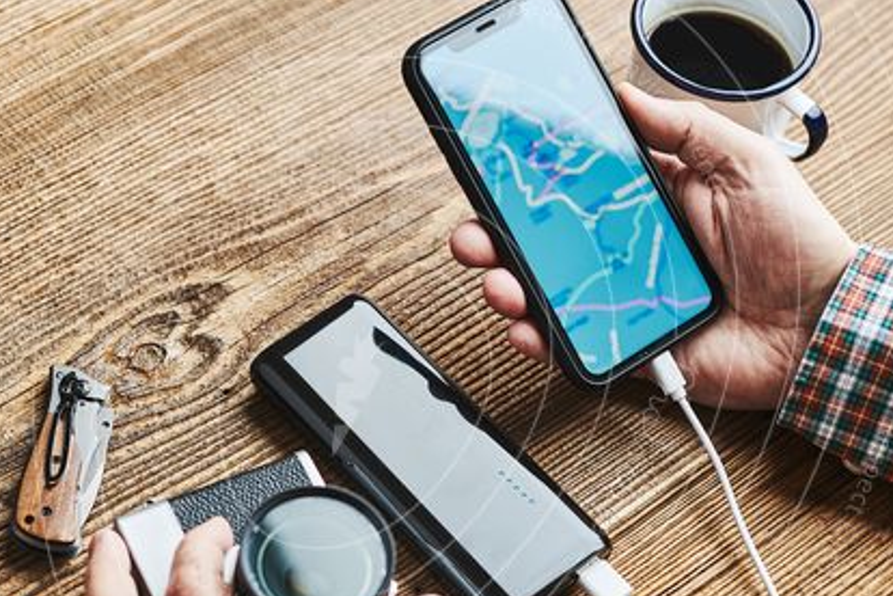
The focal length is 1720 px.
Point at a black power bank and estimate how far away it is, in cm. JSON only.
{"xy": [430, 461], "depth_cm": 63.0}
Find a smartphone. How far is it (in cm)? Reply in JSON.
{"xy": [561, 182], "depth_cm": 64.4}
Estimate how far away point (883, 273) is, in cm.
64.4
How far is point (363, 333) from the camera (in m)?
0.652
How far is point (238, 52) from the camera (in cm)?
71.1
